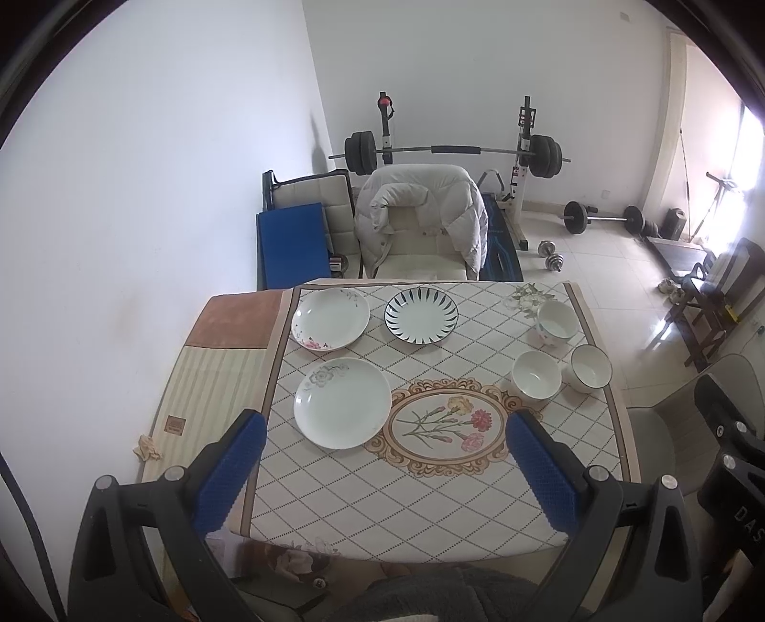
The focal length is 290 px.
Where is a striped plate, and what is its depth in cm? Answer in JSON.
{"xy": [420, 314], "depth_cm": 73.5}
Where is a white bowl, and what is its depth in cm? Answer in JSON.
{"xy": [538, 379], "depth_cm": 58.4}
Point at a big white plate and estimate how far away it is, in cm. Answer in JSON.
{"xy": [344, 396], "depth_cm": 61.7}
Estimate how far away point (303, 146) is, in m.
1.537
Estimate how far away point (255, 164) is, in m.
1.070
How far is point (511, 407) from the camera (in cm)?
55.5
